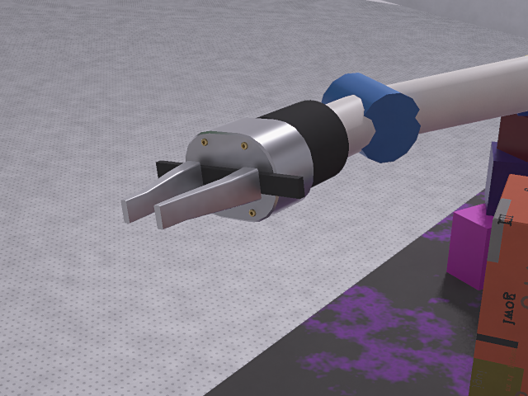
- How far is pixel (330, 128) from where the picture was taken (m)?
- 0.62m
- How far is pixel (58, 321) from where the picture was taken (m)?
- 2.08m
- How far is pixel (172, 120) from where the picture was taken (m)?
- 3.45m
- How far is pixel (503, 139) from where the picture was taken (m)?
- 0.84m
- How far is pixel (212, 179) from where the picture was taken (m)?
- 0.58m
